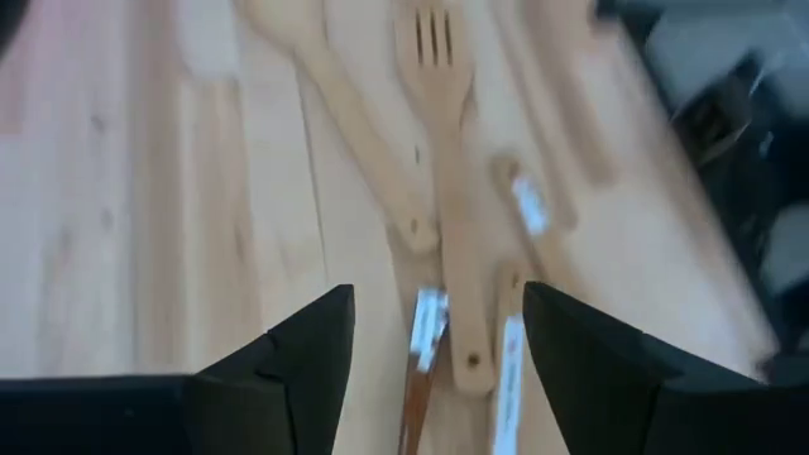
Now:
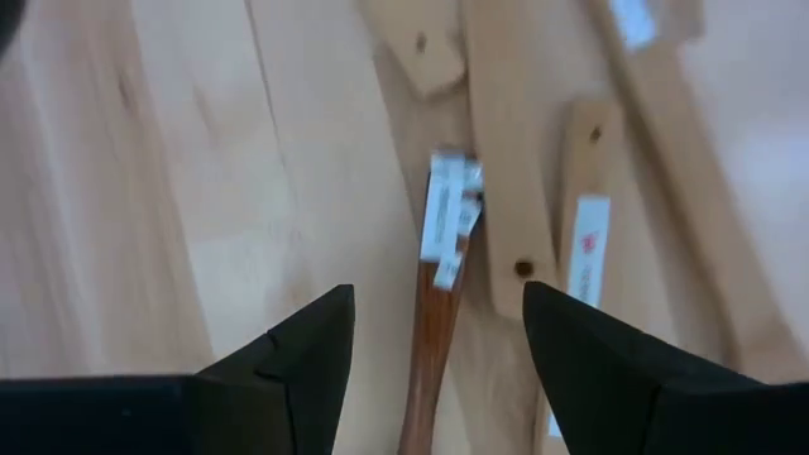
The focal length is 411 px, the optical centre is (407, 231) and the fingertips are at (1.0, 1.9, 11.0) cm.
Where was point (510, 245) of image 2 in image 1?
[465, 345]
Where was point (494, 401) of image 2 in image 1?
out of view
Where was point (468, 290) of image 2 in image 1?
[438, 376]
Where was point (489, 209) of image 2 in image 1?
[452, 322]
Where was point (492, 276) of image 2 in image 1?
[453, 364]
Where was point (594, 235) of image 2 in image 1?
[516, 341]
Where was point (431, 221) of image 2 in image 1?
[416, 328]
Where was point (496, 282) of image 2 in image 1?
[456, 368]
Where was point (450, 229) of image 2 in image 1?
[427, 333]
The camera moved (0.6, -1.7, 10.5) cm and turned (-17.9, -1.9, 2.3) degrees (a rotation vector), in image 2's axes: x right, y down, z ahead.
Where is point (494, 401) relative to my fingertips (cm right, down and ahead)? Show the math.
Match in image 1: out of view, so can't triangulate
Estimated depth ≈ 15.9 cm
Right of the camera = (x − centre x) × depth ÷ focal length = (494 − 407) × 15.9 ÷ 411 = 3.4 cm
Down from the camera = (y − centre y) × depth ÷ focal length = (401 − 231) × 15.9 ÷ 411 = 6.6 cm
From the fingertips = (right, down, depth) − fingertips = (3.4, 6.6, 15.9) − (1.0, 1.9, 11.0) = (2.4, 4.7, 4.9) cm
Would closing now pinch that exact spot? no
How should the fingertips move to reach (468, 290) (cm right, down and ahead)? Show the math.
Match in image 1: (438, 376)
Lens distortion: small
With the camera's turn undone = (438, 376) rotated by (17.9, 1.9, -2.3) degrees = (453, 241)
Parallax in y = 241 − 290 = -49 px
Pixels from centre = 241 − 231 = 10 px
Depth = (focal length × move down − pixels from centre × move ahead) ÷ parallax = (411 × (-1.7) − 10 × 10.5) ÷ (-49) = (-698.7 − 105) ÷ (-49) = -803.7 ÷ (-49) = 16.4 cm
Right of the camera = (x − centre x) × depth ÷ focal length = (468 − 407) × 16.4 ÷ 411 = 2.4 cm
Down from the camera = (y − centre y) × depth ÷ focal length = (290 − 231) × 16.4 ÷ 411 = 2.4 cm
From the fingertips = (right, down, depth) − fingertips = (2.4, 2.4, 16.4) − (1.0, 1.9, 11.0) = (1.4, 0.5, 5.4) cm
Would closing now pinch that exact spot? no
